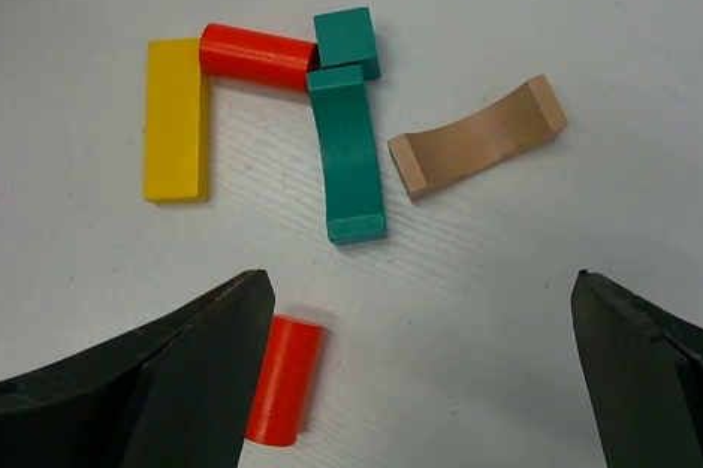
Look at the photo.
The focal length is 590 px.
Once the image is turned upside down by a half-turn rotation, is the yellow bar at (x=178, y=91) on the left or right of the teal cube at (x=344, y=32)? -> right
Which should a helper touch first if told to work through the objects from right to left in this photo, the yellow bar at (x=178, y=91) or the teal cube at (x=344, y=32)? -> the teal cube
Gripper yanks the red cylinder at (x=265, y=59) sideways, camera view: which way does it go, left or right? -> right
